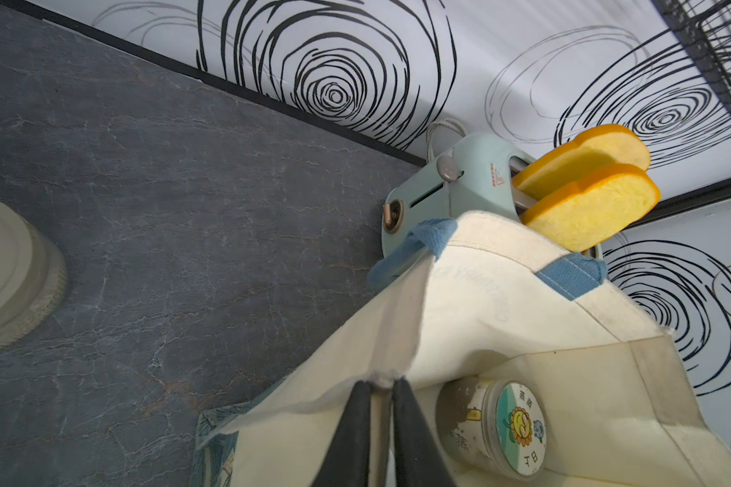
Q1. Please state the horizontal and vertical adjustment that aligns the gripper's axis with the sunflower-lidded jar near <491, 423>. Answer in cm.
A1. The gripper should go 10.6 cm to the right and 20.0 cm down.

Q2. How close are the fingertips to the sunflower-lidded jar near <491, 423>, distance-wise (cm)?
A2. That's about 25.3 cm.

